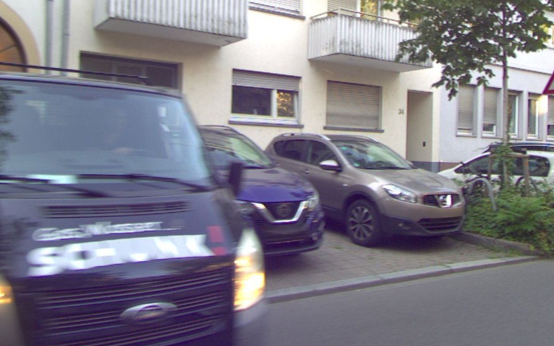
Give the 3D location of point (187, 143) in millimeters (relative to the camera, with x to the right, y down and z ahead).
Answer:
(-692, -218, 3921)

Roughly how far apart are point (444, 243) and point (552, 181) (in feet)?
11.5

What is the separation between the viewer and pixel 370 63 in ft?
49.2

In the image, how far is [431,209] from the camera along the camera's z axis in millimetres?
7543

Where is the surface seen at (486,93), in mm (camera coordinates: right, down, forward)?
(7436, -2742, 18609)

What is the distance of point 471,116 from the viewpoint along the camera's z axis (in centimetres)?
1808

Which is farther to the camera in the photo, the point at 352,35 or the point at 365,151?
the point at 352,35

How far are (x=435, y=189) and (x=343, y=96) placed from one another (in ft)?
24.6

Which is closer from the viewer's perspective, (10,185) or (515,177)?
(10,185)

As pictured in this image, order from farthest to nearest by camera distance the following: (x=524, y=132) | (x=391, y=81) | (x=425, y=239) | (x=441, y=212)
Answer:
(x=524, y=132) → (x=391, y=81) → (x=425, y=239) → (x=441, y=212)

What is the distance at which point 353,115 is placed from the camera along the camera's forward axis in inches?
592

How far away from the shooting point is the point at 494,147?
9.08 metres

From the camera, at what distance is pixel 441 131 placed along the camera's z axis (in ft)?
56.2

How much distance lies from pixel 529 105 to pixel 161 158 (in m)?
20.4

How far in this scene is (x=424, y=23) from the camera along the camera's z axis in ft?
29.4

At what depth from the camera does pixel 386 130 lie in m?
15.7

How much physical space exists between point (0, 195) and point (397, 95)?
14504mm

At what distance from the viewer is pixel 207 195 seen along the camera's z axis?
3.31m

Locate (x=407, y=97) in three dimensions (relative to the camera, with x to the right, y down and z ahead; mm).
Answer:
(4367, -2446, 17426)

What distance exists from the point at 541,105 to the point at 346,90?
32.6ft

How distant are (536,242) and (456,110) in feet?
34.3

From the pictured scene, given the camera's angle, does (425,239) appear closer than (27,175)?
No

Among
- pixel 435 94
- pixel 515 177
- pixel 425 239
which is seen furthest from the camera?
pixel 435 94
